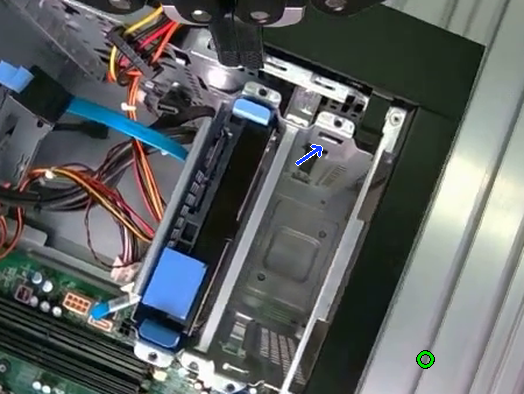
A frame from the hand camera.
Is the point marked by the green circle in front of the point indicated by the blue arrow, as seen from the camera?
no
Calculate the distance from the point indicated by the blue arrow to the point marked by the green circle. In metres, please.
0.209
